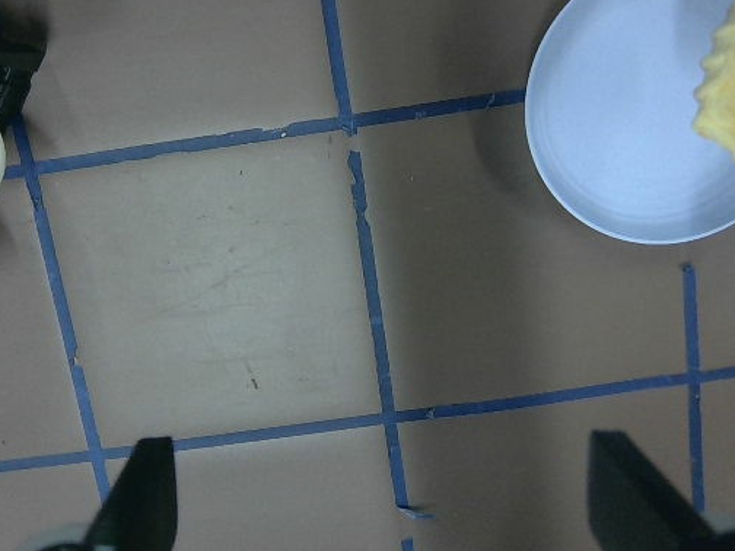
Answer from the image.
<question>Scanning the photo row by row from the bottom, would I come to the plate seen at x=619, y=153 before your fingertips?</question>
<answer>No.</answer>
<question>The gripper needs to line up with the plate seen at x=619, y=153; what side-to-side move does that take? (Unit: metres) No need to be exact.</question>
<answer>Close to 0.20 metres right.</answer>
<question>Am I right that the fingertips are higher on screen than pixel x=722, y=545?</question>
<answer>Yes.</answer>
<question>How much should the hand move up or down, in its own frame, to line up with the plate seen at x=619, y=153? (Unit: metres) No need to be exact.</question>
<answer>It's 0.06 metres up.</answer>
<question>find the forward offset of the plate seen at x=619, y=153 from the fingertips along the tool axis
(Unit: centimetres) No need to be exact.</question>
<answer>About 34 centimetres along the axis.</answer>
